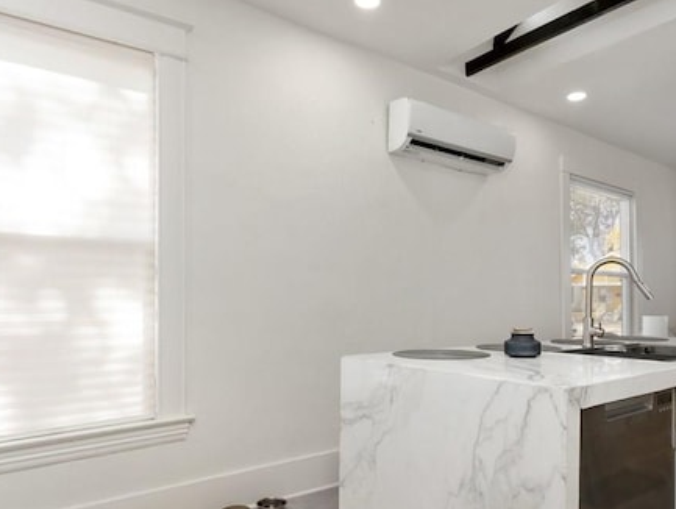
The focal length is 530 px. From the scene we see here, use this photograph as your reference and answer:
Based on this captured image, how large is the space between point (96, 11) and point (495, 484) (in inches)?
93.5

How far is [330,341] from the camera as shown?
294 cm

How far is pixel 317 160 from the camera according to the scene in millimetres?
2970

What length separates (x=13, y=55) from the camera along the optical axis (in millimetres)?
2205

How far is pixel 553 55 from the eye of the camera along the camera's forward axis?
3265 millimetres

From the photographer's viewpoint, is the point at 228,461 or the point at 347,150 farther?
the point at 347,150

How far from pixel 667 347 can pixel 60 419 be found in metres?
2.65

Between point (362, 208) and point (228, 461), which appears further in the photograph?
point (362, 208)

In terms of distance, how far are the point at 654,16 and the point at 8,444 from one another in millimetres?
3547

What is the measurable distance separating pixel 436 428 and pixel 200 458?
1.43m

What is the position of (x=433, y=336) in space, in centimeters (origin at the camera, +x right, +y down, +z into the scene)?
(62, 53, 337)

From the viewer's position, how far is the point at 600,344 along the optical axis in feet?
7.82

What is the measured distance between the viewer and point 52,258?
7.28 ft

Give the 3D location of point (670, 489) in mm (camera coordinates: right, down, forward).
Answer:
(1018, 719, 1498)

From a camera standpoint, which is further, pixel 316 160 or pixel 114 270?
pixel 316 160

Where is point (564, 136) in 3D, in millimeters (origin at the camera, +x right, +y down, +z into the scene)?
(1895, -979, 4345)

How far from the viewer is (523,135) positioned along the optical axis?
13.3 ft

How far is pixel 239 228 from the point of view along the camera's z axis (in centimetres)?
267

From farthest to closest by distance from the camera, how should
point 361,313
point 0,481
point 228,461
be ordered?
1. point 361,313
2. point 228,461
3. point 0,481

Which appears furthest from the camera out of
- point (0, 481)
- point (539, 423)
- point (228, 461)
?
point (228, 461)

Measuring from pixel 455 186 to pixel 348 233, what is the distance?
3.14 ft

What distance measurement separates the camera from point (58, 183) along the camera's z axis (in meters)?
2.26

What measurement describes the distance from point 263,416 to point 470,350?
1164mm
